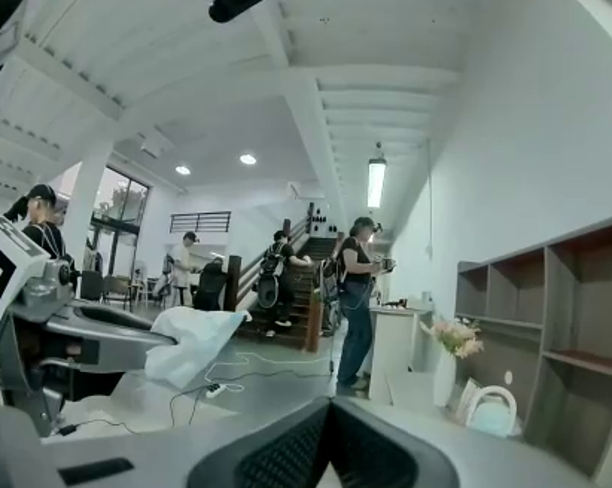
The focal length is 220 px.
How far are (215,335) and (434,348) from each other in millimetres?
1775

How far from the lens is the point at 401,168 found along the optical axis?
2.89 m

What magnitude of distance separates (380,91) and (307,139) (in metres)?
0.89

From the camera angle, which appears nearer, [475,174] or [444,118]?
[475,174]

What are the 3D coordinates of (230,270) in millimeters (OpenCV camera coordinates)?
(-1181, 378, 3429)

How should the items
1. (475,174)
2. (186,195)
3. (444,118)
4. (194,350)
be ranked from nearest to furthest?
(194,350) → (475,174) → (444,118) → (186,195)

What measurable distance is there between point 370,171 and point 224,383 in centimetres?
257.1

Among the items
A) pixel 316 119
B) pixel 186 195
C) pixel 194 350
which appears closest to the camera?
pixel 194 350

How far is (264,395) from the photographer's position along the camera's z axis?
147.6 centimetres

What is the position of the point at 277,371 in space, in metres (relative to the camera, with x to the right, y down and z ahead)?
(-0.310, 1.264, 2.026)

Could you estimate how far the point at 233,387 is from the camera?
5.051ft

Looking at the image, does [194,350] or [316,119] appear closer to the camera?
[194,350]

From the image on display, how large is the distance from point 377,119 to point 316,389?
2.65m

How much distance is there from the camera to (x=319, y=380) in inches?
73.69

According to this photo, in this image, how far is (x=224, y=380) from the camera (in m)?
1.66

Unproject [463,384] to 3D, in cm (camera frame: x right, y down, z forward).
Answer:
(73.3, 62.9, 75.8)

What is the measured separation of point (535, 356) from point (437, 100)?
7.034 ft

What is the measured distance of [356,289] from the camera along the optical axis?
182.3cm

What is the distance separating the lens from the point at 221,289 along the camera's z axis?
3.10 meters

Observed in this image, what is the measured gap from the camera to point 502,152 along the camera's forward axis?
2.642 ft

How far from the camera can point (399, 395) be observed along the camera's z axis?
0.69m

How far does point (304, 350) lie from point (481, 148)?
2.97 metres
